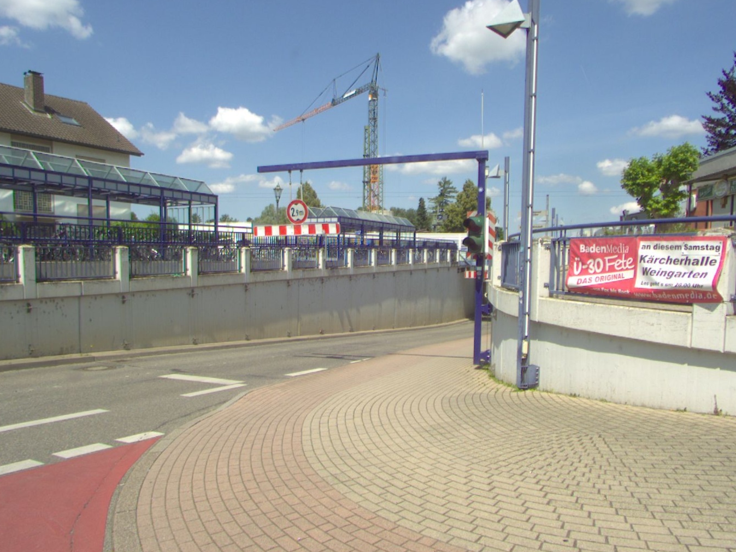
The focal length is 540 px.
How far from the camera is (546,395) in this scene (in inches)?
292

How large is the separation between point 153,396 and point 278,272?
11941mm

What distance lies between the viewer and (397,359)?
1409 cm

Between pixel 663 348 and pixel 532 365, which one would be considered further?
pixel 532 365

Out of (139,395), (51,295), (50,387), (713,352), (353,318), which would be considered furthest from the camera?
(353,318)

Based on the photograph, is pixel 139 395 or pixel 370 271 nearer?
pixel 139 395

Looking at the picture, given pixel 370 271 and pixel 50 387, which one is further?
pixel 370 271

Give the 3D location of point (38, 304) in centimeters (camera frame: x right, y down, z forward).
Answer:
(-763, 64, 1204)

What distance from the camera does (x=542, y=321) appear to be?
768 cm

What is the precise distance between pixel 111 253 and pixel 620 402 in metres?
14.8

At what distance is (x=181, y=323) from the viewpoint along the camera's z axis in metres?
16.0

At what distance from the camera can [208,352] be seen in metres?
15.7

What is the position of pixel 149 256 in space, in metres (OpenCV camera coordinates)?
(-7.55, -0.64, 18.21)

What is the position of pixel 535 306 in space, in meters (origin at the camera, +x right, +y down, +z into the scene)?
(2.41, 0.43, 7.88)

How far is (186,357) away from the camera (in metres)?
14.1

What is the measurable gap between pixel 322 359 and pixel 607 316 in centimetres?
943

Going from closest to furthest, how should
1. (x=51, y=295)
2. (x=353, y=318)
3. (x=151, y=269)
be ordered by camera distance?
1. (x=51, y=295)
2. (x=151, y=269)
3. (x=353, y=318)

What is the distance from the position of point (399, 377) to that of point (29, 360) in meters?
8.13

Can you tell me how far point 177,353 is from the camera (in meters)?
15.1

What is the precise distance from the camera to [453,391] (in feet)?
27.8

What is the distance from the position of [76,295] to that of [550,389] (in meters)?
11.1

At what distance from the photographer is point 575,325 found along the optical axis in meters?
7.01

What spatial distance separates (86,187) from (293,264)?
8.06 meters
